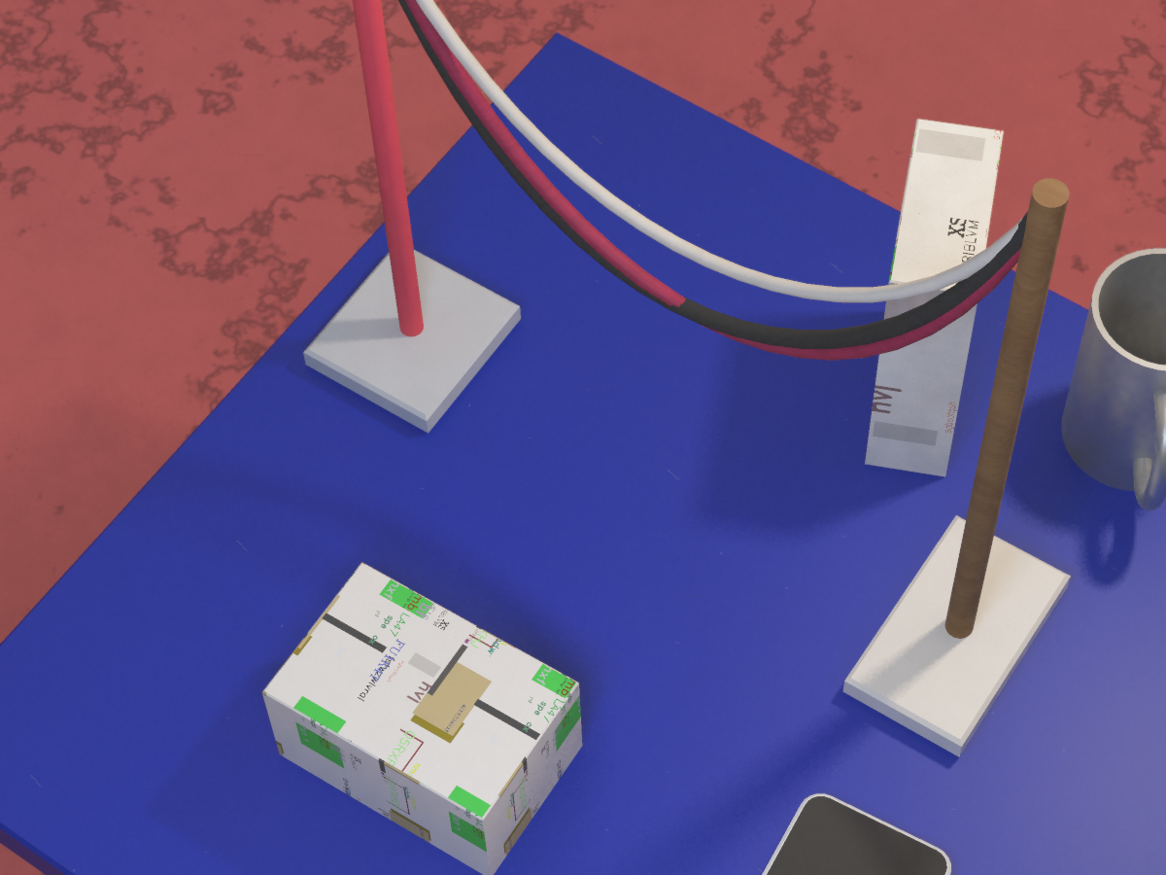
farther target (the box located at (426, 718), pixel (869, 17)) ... pixel (869, 17)
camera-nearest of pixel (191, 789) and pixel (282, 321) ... pixel (191, 789)
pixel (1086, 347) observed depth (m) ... 1.22
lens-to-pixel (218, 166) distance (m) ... 2.16
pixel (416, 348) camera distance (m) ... 1.31
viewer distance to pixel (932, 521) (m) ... 1.26
